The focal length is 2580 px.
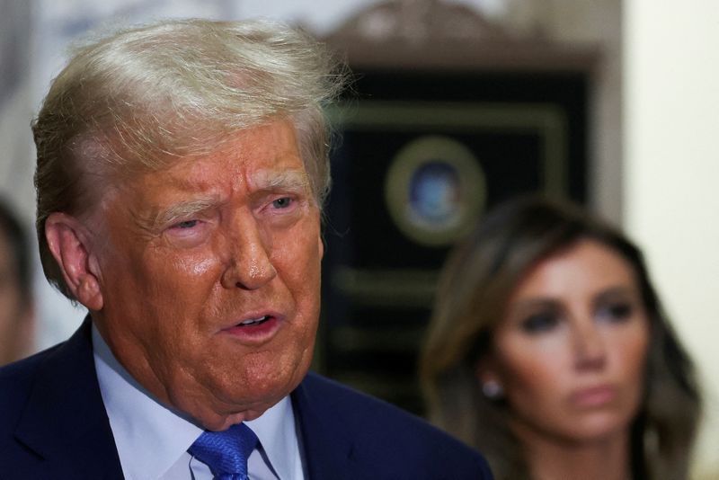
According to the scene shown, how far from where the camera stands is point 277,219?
3182mm

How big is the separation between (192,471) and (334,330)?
907cm

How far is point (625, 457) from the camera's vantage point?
627 cm

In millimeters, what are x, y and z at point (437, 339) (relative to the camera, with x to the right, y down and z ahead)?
(199, 254, 6590)

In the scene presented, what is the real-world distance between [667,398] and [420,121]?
6.31m

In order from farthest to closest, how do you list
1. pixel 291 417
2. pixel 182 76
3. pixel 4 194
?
pixel 4 194 → pixel 291 417 → pixel 182 76

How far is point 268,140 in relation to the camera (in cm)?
314

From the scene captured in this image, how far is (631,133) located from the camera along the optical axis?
11187mm

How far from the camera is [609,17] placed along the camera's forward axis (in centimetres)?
1167

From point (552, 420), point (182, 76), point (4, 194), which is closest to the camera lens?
point (182, 76)

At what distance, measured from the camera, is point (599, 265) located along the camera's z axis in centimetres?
634

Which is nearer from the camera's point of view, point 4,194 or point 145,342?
point 145,342

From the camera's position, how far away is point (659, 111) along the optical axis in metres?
11.0

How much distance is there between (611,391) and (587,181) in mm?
6412

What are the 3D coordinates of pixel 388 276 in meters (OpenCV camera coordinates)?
(0.14, 0.18, 12.60)

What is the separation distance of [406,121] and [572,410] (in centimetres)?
654

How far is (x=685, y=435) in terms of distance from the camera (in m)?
6.38

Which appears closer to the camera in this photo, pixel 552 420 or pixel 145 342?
pixel 145 342

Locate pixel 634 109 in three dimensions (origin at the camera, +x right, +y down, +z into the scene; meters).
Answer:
(1.19, -0.57, 11.21)

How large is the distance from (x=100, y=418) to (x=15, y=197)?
25.0 feet

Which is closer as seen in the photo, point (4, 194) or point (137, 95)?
point (137, 95)

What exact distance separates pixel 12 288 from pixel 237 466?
5.56 m

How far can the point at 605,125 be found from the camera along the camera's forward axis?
1209 cm
